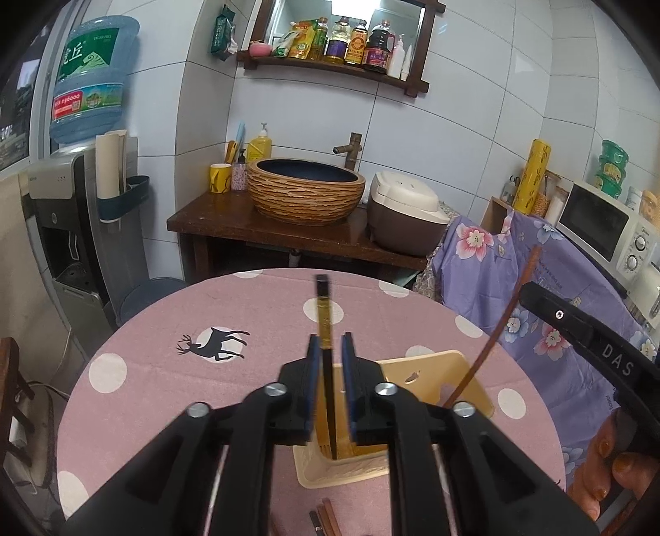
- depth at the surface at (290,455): 0.228 metres
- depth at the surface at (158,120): 0.507 metres
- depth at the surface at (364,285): 0.532 metres
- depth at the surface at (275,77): 0.768 metres
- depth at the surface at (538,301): 0.122 metres
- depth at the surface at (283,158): 0.863 metres
